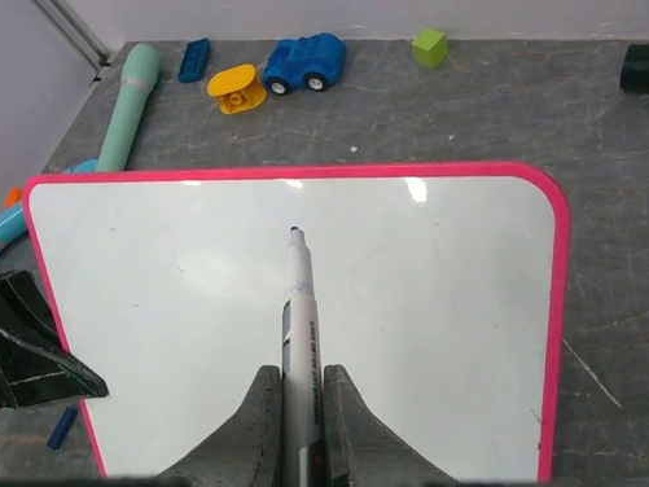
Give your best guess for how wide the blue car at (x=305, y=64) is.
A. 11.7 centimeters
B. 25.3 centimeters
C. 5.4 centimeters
C
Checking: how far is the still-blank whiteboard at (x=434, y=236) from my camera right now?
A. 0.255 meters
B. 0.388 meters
A
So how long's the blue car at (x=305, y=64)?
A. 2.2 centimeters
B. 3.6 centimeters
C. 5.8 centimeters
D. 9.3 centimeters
D
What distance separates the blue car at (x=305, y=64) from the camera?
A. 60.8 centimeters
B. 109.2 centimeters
A
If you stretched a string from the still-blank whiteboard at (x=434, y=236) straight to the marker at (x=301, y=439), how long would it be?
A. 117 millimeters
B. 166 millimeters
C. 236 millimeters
B
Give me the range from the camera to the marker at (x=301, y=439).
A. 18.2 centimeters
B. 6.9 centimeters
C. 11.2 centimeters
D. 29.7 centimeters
C
